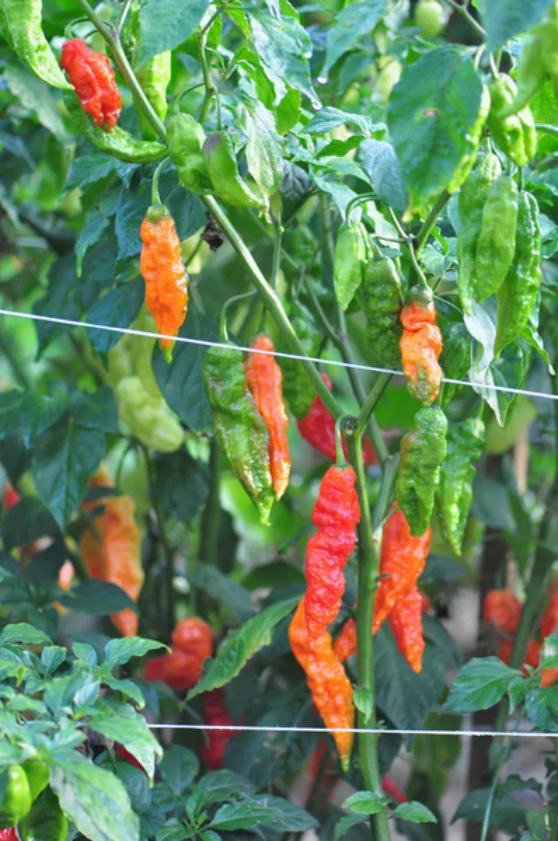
the chili pepper at pixel [239, 425] depth (from camera): 28.0 inches
depth difference (the ripening chili pepper at pixel [330, 547] farther than the leaf at pixel [433, 119]): 5.3 inches
the red chili pepper at pixel [93, 81] z-depth: 27.0 inches
the spot at pixel [506, 313] distance from viewpoint: 25.5 inches
the spot at pixel [425, 168] depth (from camera): 23.0 inches
spatial distance the leaf at pixel [433, 119] to the chili pepper at pixel [239, 425]: 7.1 inches
